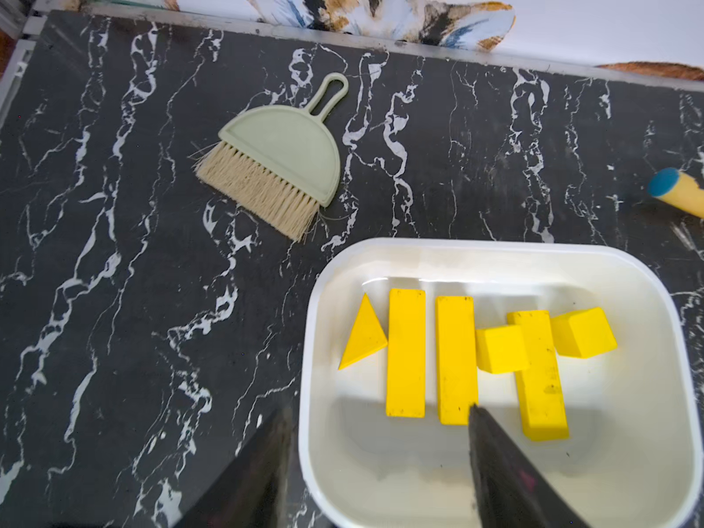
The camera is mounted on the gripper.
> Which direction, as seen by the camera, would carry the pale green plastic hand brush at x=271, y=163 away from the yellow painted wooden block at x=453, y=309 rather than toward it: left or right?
Left.
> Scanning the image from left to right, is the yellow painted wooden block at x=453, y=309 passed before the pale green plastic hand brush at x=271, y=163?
No.
